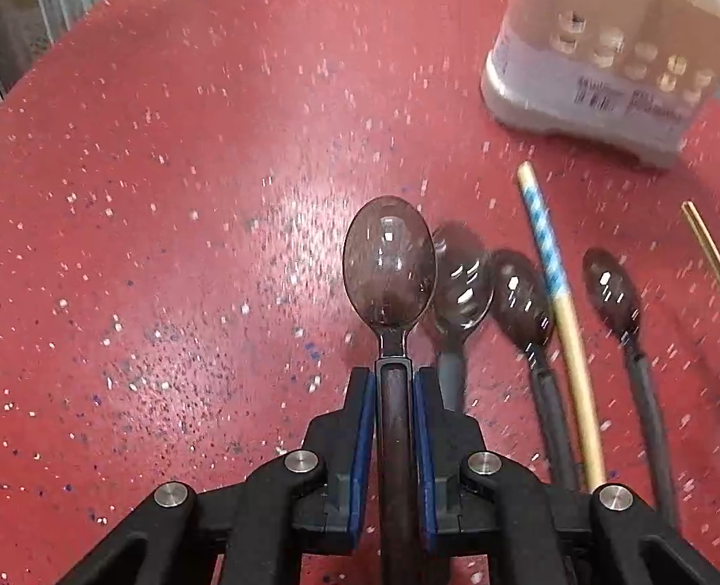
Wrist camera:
depth to the spot at (211, 516) - 7.0 cm
the spot at (165, 205) depth from viewpoint - 19.8 cm
distance between the spot at (79, 155) and the spot at (527, 351) - 27.7 cm
